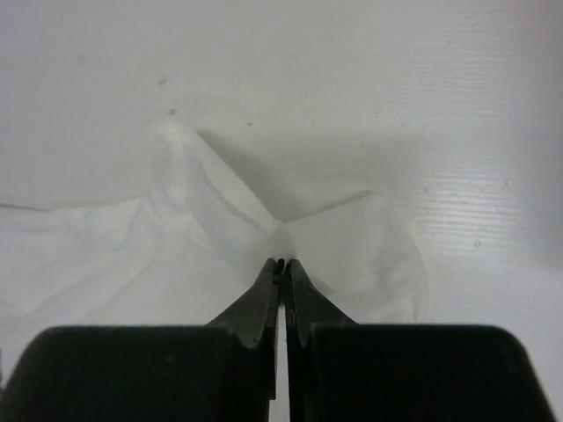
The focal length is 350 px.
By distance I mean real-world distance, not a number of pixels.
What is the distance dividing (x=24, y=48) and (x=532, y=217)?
46.0cm

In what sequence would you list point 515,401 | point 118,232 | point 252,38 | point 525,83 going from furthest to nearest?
point 118,232 → point 252,38 → point 525,83 → point 515,401

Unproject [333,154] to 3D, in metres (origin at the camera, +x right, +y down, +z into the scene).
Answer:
(0.035, -0.043, 0.251)

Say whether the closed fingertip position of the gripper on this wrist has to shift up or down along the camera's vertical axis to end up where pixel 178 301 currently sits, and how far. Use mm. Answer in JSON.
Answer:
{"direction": "down", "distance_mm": 52}

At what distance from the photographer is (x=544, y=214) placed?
0.21 metres

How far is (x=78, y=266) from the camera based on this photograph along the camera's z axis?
12.82 inches

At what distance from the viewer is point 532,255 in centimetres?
21.6

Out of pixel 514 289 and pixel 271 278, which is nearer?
pixel 271 278

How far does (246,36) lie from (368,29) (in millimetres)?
92

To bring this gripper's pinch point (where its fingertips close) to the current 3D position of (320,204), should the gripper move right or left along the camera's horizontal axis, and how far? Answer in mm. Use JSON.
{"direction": "right", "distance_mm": 28}

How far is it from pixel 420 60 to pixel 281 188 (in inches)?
5.12

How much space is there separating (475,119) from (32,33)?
40.1 centimetres

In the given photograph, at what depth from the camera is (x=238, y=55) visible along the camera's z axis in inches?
10.57

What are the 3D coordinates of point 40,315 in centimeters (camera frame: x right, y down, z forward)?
(-24.6, 10.2, 34.3)

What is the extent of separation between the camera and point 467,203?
0.23 metres

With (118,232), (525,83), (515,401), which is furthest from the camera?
(118,232)

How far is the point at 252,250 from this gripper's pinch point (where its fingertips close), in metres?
0.11

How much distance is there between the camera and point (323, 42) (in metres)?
0.25

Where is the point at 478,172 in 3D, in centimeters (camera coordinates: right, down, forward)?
(12.5, -2.6, 22.3)

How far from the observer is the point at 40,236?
0.34 meters

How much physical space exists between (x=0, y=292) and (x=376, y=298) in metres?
0.38

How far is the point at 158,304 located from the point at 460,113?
0.28 m

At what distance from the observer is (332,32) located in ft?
0.81

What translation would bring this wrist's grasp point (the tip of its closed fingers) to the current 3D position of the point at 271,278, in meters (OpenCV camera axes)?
(-0.003, -0.001, -0.031)

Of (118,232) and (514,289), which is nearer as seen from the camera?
(514,289)

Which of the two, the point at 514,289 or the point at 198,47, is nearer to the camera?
the point at 514,289

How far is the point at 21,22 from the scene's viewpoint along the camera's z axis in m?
0.34
